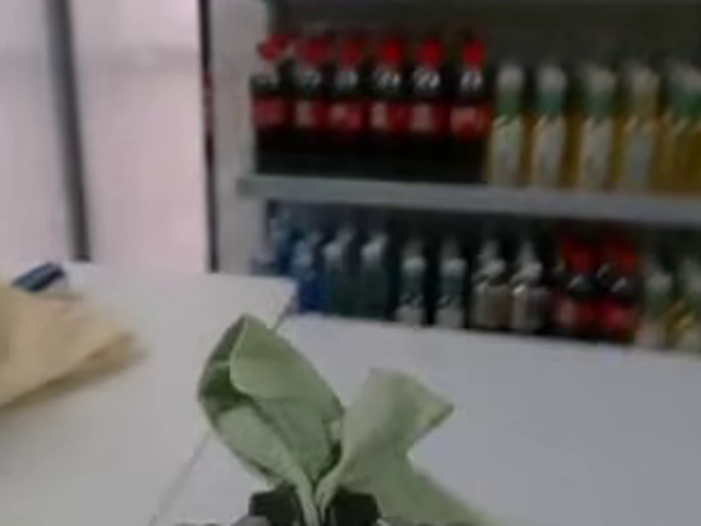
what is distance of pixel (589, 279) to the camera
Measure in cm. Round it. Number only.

143

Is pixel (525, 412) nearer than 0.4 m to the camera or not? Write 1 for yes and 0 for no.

0

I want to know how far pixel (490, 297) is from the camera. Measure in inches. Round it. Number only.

57

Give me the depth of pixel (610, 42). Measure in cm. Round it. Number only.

159

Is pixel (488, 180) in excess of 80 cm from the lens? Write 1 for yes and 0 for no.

1

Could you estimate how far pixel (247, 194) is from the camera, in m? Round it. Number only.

1.46

